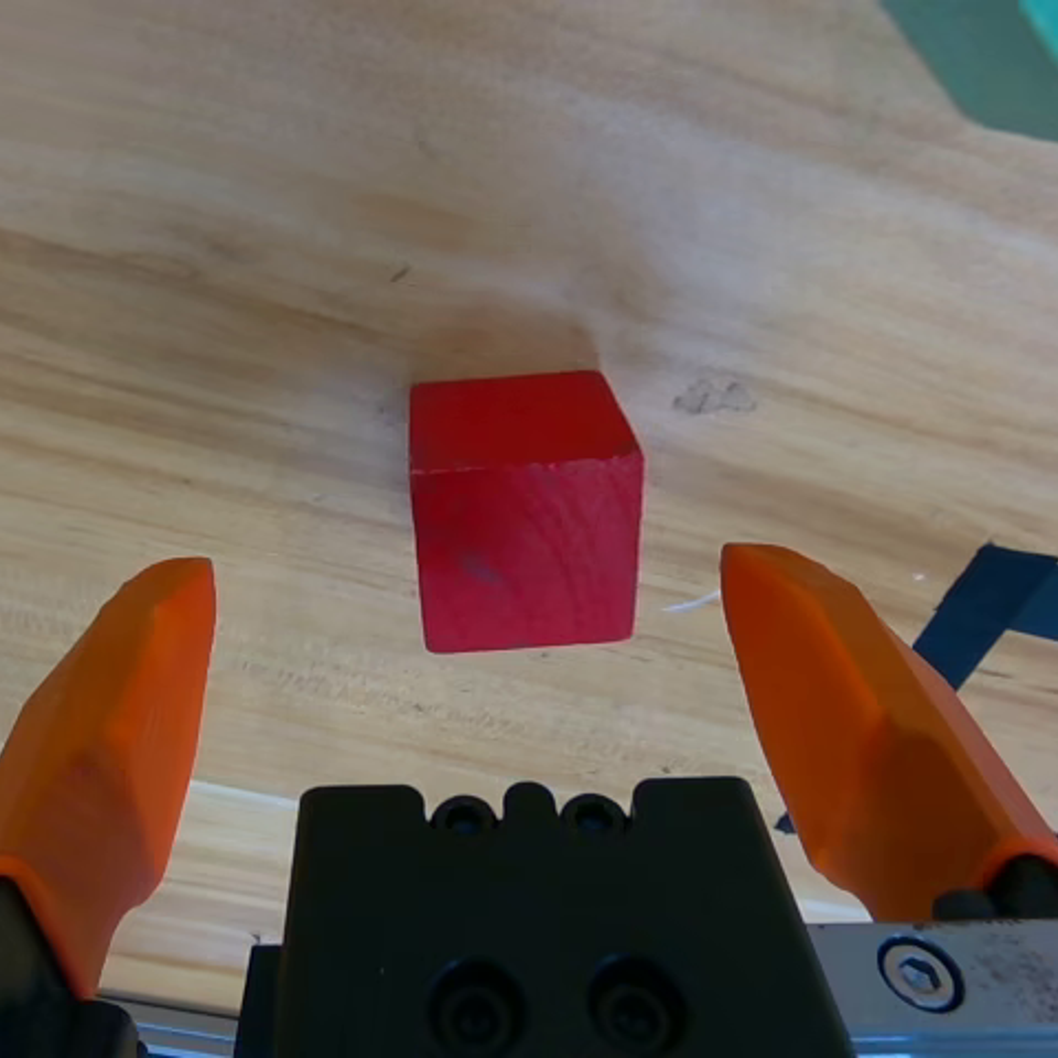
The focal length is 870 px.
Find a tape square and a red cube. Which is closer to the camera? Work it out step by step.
Tape square: pixel (1015, 640), depth ~ 21.6 cm
Red cube: pixel (523, 536), depth ~ 15.3 cm
Compare the depths: 15.3 < 21.6
Answer: red cube
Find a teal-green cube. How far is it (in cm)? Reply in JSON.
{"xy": [1015, 62], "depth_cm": 12.5}
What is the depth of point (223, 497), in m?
0.196
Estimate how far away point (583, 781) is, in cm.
24.3
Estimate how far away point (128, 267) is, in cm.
16.9
